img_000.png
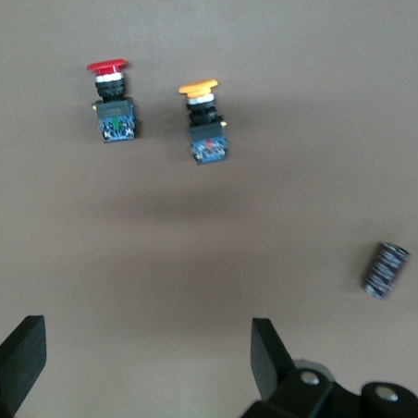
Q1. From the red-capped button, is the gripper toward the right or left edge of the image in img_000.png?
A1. right

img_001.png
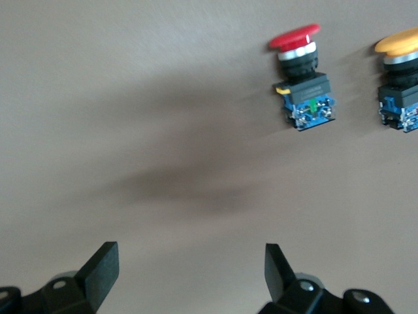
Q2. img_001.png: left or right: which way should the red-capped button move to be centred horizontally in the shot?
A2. left

